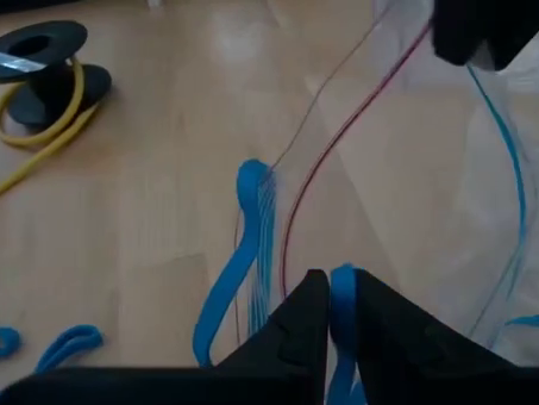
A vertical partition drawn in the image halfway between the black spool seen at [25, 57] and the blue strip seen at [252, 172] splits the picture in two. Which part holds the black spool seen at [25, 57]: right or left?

left

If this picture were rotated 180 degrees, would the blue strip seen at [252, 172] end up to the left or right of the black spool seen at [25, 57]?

left

